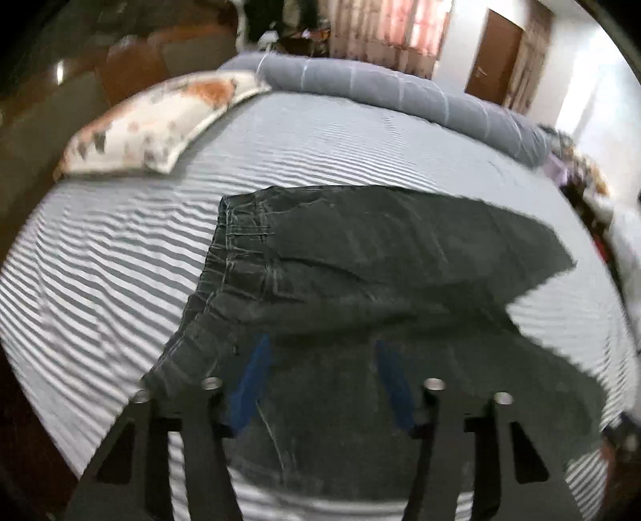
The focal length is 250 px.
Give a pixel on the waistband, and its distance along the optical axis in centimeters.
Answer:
[224,256], 24.6 centimeters

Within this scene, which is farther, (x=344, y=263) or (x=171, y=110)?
(x=171, y=110)

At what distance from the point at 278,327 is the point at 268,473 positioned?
0.427ft

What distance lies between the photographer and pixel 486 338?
23.8 cm

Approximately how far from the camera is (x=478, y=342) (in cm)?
23.5

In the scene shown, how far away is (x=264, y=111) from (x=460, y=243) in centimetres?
62.8

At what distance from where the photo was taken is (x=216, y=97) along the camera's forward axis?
1.488 feet

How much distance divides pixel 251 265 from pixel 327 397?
0.482 ft

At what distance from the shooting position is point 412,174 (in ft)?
1.528

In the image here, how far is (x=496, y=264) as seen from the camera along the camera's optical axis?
321 mm

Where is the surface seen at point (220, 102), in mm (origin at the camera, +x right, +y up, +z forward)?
(-251, 418, 468)

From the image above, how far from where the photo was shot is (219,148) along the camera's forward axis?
43.1cm

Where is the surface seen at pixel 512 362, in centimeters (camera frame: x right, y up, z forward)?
(24.0, -11.6, 22.4)

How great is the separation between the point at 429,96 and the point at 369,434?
3.446 feet

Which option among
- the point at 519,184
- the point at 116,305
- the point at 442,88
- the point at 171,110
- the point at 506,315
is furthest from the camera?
the point at 442,88

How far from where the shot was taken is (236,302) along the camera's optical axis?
220mm

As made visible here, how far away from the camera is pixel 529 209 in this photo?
0.523 meters

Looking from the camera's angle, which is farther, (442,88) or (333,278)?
(442,88)
